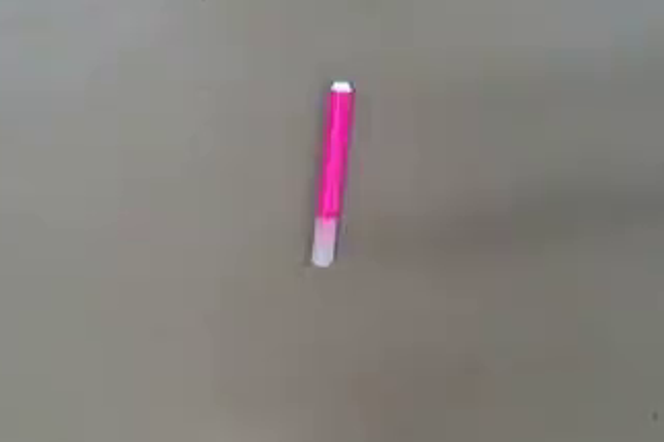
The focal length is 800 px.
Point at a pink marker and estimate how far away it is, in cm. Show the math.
Location: (344, 93)
Edge pixels: (323, 266), (343, 80)
Apparent size = sqrt((343 - 323)^2 + (266 - 80)^2) = 187 px
Actual size ≈ 13.3 cm
Distance from the camera = focal length * actual size / apparent size = 800 * 13.3 / 187 = 56.9 cm
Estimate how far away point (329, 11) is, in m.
0.551
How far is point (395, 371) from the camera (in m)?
0.610
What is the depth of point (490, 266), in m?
0.592
